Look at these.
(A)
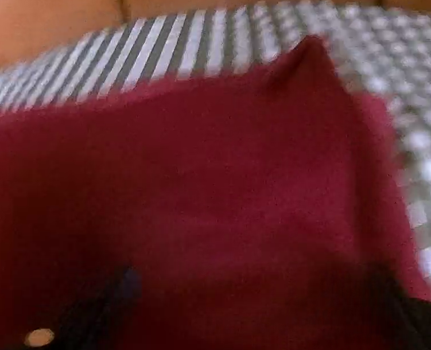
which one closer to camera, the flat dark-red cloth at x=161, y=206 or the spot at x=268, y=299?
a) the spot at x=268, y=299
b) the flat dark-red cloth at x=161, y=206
a) the spot at x=268, y=299
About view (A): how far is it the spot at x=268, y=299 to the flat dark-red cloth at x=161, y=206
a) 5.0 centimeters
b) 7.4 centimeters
b) 7.4 centimeters
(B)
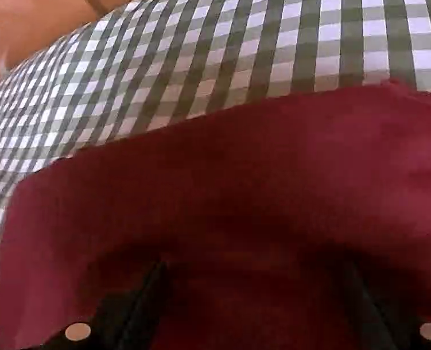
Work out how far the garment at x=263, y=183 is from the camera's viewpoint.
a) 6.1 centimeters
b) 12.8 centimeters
b) 12.8 centimeters
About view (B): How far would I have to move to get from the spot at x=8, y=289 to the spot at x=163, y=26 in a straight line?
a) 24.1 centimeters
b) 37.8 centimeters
a) 24.1 centimeters
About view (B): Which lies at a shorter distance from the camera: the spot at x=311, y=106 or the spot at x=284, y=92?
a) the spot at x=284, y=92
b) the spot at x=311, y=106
b) the spot at x=311, y=106
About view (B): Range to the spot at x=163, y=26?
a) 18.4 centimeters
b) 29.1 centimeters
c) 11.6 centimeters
b) 29.1 centimeters
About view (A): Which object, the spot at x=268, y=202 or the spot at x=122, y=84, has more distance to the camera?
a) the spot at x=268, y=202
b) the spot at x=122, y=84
b) the spot at x=122, y=84
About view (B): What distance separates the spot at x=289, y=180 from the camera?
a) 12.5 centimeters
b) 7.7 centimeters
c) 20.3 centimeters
a) 12.5 centimeters
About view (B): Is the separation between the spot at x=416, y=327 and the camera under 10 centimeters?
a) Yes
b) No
a) Yes
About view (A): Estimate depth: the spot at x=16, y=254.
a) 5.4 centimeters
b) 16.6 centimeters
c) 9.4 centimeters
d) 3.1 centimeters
b) 16.6 centimeters
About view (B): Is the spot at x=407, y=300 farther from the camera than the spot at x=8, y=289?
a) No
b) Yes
a) No
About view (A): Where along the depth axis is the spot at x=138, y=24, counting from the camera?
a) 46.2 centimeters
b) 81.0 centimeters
a) 46.2 centimeters
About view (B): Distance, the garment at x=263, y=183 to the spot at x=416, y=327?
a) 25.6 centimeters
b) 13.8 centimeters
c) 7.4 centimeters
c) 7.4 centimeters
